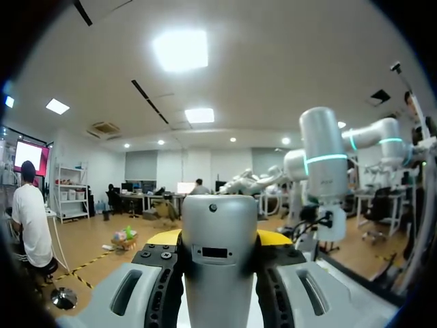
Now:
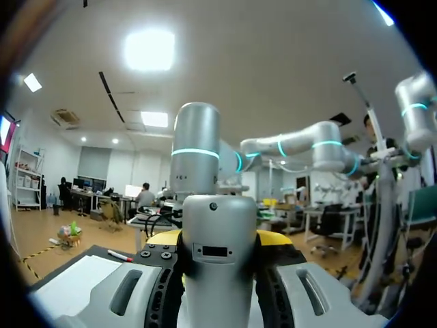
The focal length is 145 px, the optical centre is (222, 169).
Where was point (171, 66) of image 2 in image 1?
[209, 62]
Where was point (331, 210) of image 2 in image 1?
[381, 194]
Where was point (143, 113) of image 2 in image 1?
[187, 112]
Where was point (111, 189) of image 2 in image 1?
[163, 188]
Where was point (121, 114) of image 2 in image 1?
[164, 116]
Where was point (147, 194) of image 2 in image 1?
[201, 189]
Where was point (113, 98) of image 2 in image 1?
[152, 102]
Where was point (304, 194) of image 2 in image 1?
[353, 176]
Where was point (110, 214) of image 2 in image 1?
[165, 213]
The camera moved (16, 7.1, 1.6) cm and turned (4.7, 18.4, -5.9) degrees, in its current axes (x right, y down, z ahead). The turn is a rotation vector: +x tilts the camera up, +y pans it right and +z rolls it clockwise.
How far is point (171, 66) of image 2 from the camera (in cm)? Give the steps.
Match in image 1: (209, 62)
Lens distortion: too large to triangulate
Estimated depth ≈ 152.4 cm
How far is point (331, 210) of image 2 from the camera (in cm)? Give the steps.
Match in image 1: (381, 194)
Lens distortion: too large to triangulate
Estimated depth ≈ 190.9 cm
